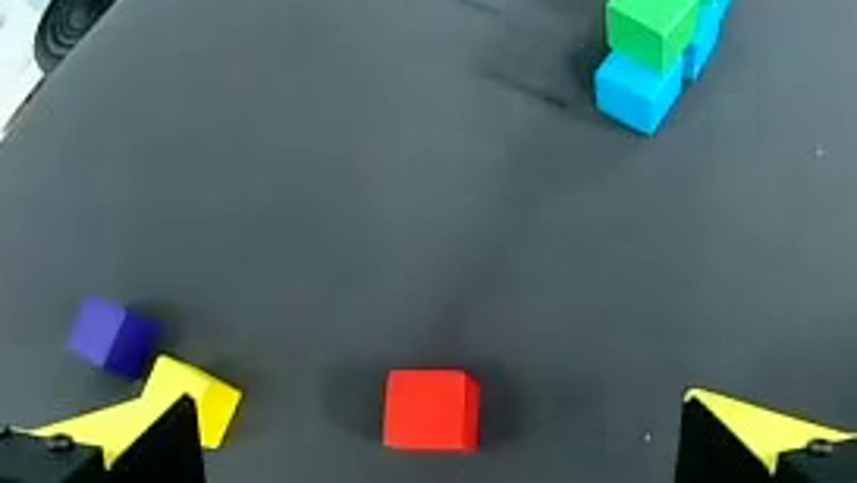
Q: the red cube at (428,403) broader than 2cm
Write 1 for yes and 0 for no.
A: 1
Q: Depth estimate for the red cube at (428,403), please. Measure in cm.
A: about 23.4cm
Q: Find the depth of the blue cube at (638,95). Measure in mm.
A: about 278mm
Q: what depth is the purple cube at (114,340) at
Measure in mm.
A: about 278mm
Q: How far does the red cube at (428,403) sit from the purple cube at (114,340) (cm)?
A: about 15.5cm
